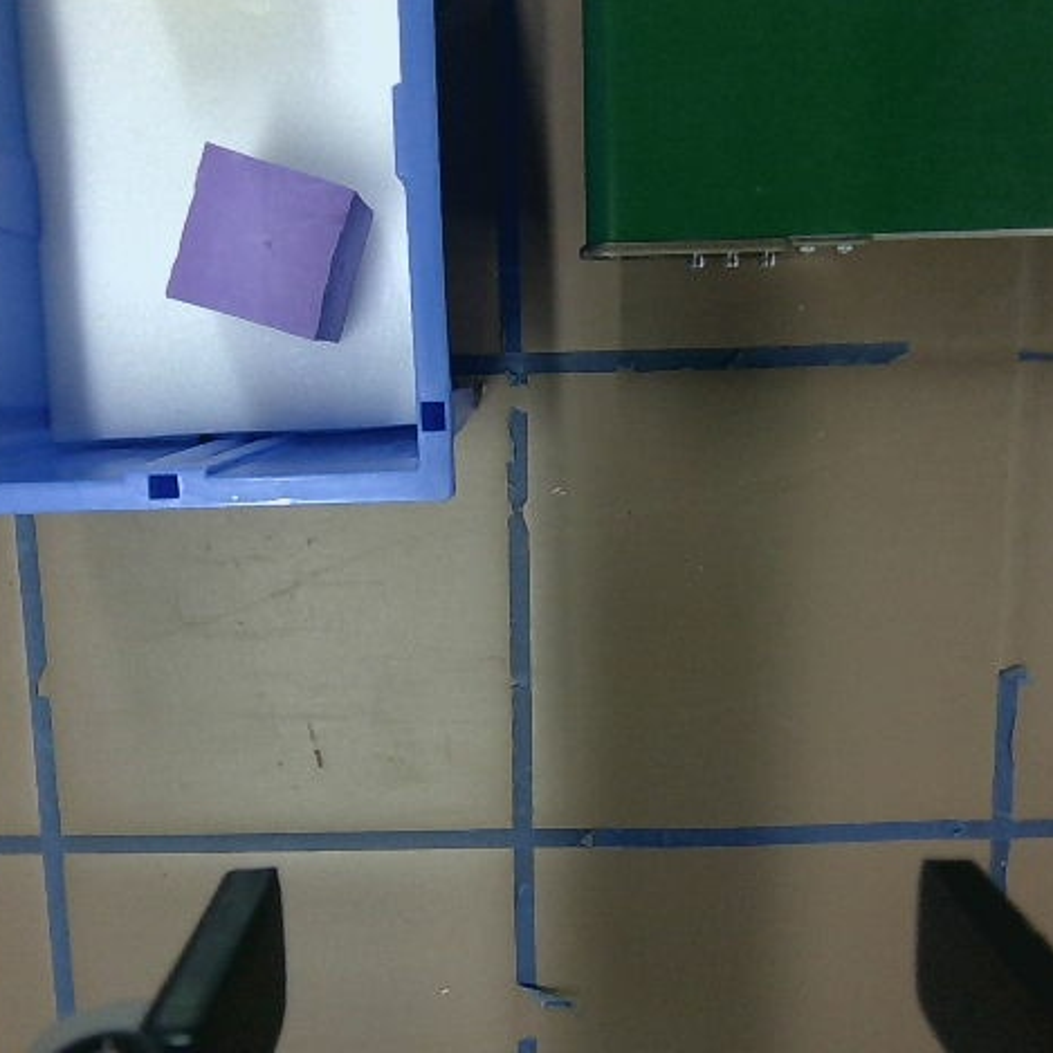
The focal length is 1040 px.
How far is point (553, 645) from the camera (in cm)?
50.7
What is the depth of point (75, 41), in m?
0.440
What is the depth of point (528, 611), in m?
0.505
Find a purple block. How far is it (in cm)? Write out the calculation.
Location: (266, 241)
Edges: (187, 219), (359, 271)
Span in pixels = √((359 − 187)² + (271 − 219)²) = 180 px
Actual span ≈ 7.3 cm
Depth = focal length × actual span ÷ span in pixels = 1040 × 7.3 ÷ 180 = 42.2 cm
